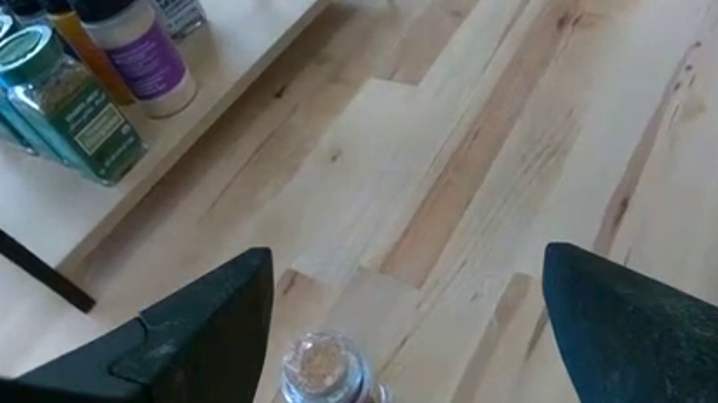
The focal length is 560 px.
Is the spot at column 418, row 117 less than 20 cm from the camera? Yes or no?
no
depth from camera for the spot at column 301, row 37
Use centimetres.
53.0 cm
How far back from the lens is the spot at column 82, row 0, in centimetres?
35.4 cm
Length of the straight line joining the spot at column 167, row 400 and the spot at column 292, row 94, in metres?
0.434 m
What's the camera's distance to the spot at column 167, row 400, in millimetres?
63 mm
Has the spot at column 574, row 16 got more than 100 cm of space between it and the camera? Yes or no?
no
